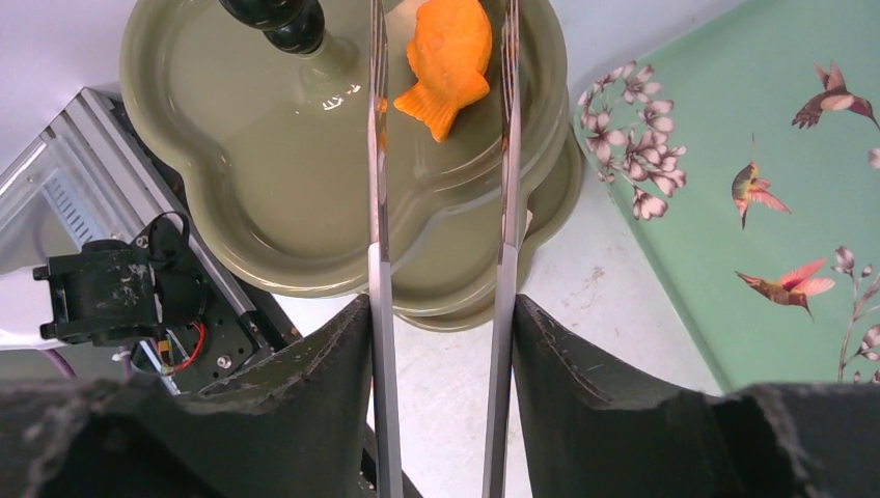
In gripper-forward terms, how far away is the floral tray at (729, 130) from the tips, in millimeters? 252
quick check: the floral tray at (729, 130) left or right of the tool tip right
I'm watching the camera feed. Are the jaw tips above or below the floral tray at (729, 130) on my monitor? below
